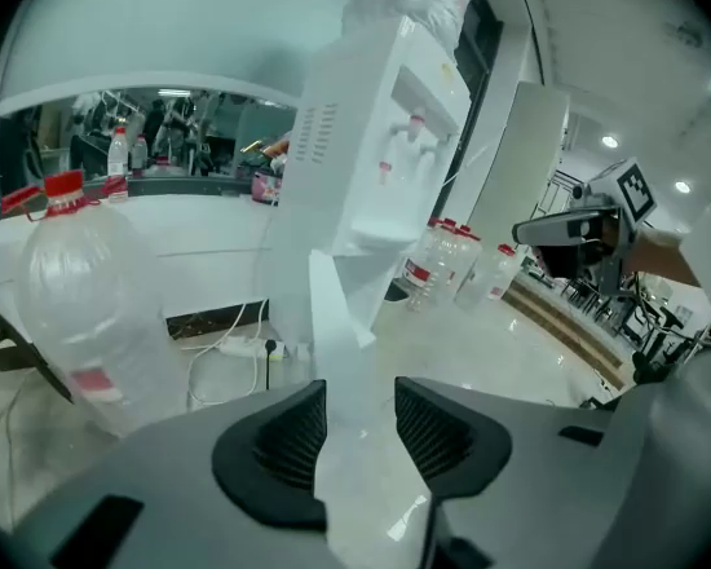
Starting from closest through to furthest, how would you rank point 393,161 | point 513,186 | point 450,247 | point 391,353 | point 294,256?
point 393,161, point 294,256, point 391,353, point 450,247, point 513,186

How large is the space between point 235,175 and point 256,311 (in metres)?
0.655

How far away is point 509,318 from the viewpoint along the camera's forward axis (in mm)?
1374

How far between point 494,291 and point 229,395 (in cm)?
144.4

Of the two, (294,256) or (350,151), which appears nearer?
(350,151)

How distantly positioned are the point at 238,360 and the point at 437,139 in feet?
2.594

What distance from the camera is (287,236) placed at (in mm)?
442

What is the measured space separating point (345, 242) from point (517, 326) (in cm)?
165.7

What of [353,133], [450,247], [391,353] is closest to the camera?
[353,133]

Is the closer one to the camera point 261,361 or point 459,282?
point 261,361

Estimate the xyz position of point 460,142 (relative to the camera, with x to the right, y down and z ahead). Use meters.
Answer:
(0.845, -1.145, 1.266)

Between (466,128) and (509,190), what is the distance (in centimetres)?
62.3

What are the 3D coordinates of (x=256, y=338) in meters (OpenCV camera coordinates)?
(-0.324, 0.175, 0.586)

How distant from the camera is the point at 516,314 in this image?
150.0cm

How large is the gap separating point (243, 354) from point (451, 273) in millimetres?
1079

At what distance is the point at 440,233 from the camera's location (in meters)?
0.904

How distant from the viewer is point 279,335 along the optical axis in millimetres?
611

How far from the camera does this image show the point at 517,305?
1631 millimetres

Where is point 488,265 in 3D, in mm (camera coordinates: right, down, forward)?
(876, -128, 1149)

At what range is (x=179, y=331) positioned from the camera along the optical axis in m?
0.479

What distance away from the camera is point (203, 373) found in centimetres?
42.9

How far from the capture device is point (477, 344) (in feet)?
3.024

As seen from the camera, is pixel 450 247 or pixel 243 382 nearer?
pixel 243 382
